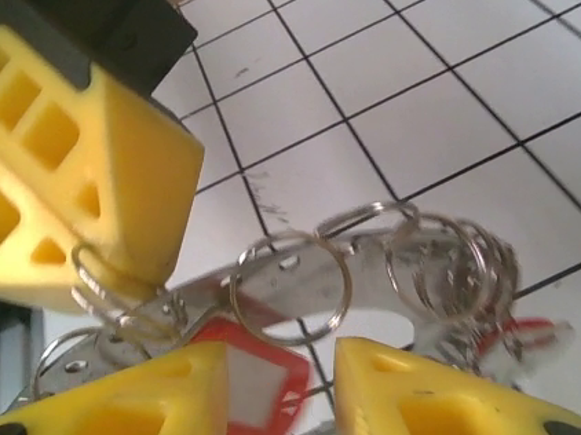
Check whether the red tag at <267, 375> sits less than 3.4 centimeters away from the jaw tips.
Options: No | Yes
Yes
